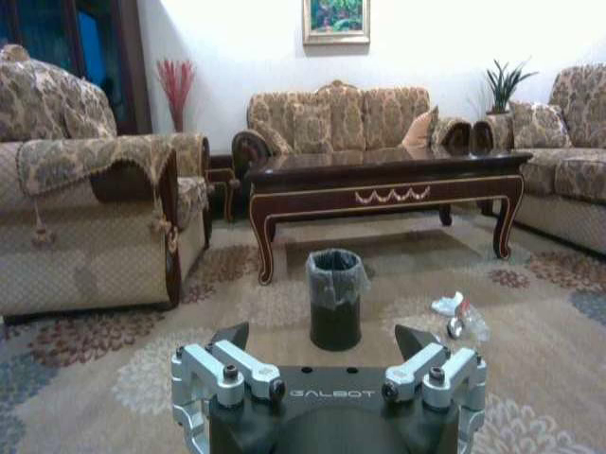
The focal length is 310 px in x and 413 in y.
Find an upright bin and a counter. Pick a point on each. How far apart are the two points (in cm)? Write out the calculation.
Upright bin: at (335, 298), depth ≈ 119.6 cm
Counter: at (383, 183), depth ≈ 177.5 cm
Gap in the image plane ≈ 52.1 cm
Depth gap = 177.5 - 119.6 = 57.9 cm
Distance = sqrt(gap in the image plane^2 + depth gap^2) = sqrt(52.1^2 + 57.9^2) = 77.9 cm
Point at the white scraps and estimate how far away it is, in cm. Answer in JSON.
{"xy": [449, 305], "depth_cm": 143.2}
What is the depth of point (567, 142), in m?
2.429
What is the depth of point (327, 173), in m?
1.719
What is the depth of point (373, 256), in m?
2.087
